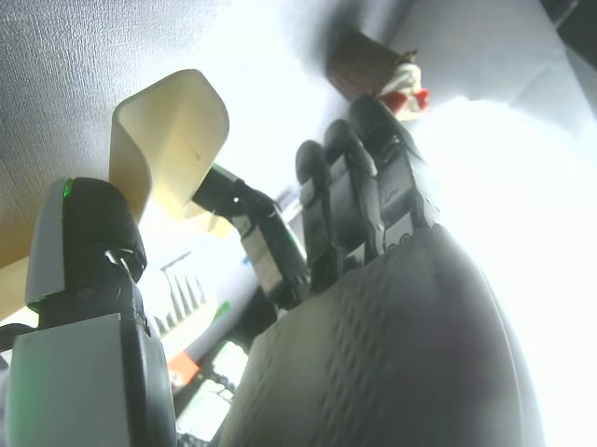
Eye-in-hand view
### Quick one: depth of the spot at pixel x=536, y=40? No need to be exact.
23cm

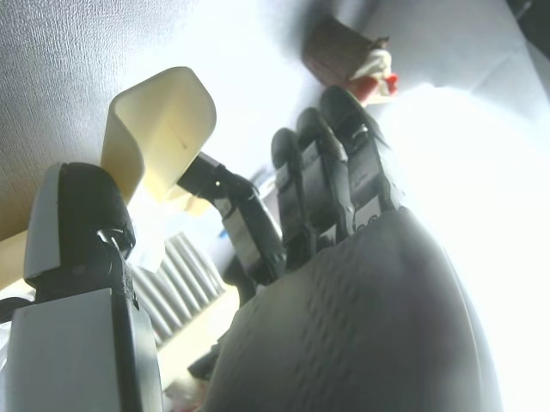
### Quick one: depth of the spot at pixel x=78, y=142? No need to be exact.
14cm

